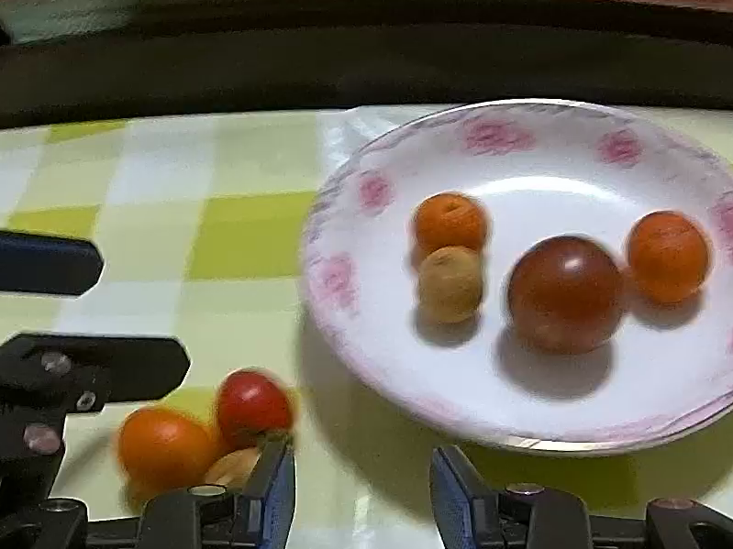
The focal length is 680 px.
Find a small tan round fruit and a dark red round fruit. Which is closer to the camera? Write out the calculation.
Small tan round fruit: at (449, 280), depth ≈ 23.3 cm
Dark red round fruit: at (566, 284), depth ≈ 20.9 cm
Compare the depths: 20.9 < 23.3
Closer: dark red round fruit
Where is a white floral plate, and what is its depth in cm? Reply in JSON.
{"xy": [550, 169], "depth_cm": 29.4}
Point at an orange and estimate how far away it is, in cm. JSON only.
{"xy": [668, 256], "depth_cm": 22.7}
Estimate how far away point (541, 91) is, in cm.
33.9
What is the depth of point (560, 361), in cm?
22.9
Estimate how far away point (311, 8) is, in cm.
34.4
